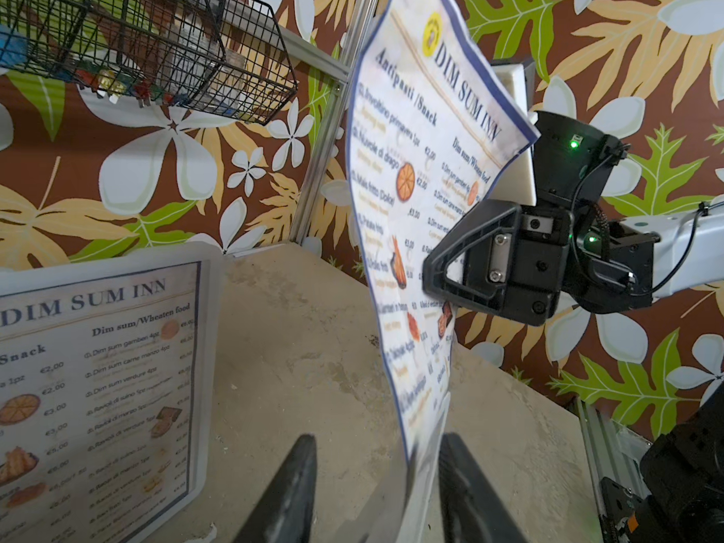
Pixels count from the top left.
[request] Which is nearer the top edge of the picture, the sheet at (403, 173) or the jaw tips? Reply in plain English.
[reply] The sheet at (403, 173) is closer to the top edge than the jaw tips.
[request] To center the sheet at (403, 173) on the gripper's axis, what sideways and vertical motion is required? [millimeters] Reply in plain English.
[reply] It's 8 millimeters right and 53 millimeters up.
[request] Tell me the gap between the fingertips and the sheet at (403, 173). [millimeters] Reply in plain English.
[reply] Roughly 91 millimeters.
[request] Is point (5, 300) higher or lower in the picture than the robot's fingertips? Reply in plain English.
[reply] Point (5, 300) is higher in the picture.
